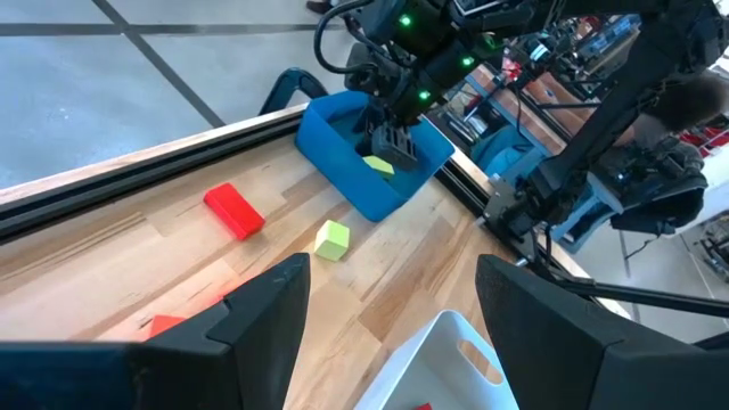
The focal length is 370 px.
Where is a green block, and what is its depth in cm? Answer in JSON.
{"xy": [333, 235], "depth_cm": 42.0}
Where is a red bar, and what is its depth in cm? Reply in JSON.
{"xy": [226, 203], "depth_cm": 38.4}
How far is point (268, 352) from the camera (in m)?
0.071
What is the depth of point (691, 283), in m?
3.620
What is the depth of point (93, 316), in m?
0.272
